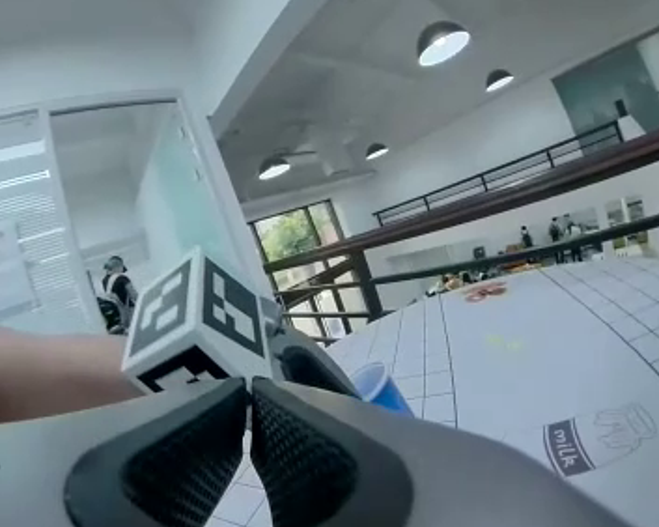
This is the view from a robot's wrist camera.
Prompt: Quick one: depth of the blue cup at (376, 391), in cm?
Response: 24.9

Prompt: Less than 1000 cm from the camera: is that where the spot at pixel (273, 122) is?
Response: yes

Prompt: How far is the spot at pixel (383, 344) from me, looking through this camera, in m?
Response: 0.745

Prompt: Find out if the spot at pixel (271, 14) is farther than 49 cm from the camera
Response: yes

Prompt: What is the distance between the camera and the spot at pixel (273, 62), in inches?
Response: 58.1

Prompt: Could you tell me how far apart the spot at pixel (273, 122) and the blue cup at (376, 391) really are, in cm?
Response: 527.7

